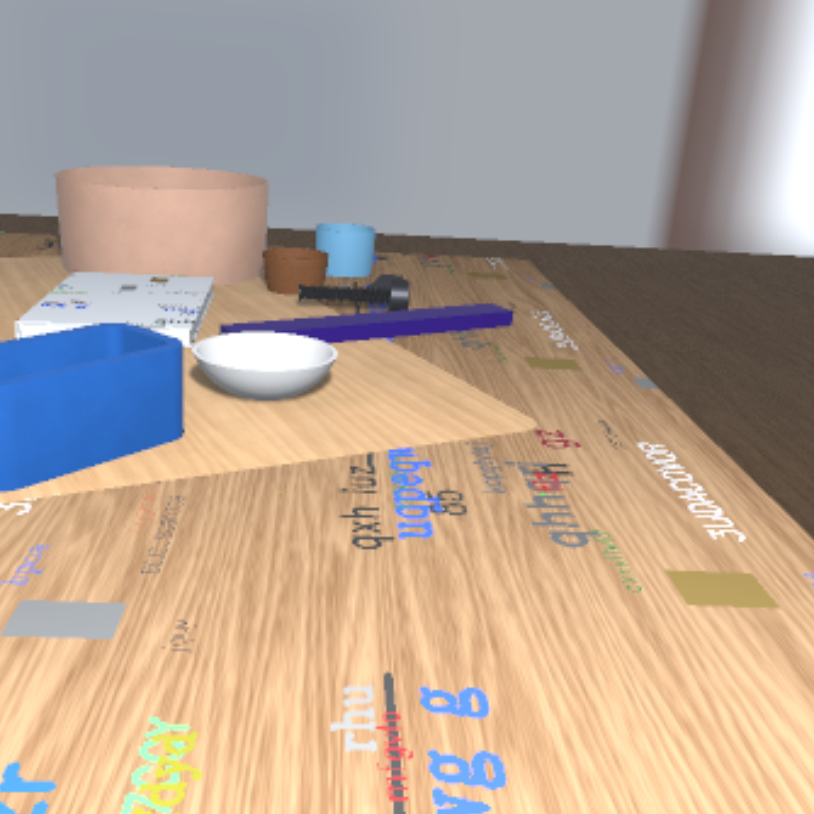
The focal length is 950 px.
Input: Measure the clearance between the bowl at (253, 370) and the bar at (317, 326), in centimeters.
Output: 5 cm
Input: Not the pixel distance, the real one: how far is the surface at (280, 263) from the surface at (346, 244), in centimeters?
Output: 12 cm
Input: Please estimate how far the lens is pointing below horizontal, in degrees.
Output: 19°
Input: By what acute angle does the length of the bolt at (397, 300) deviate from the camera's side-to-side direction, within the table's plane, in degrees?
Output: 5°
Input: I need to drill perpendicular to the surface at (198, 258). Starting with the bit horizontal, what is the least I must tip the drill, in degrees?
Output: 2°
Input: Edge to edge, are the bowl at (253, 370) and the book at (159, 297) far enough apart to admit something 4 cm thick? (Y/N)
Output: Y
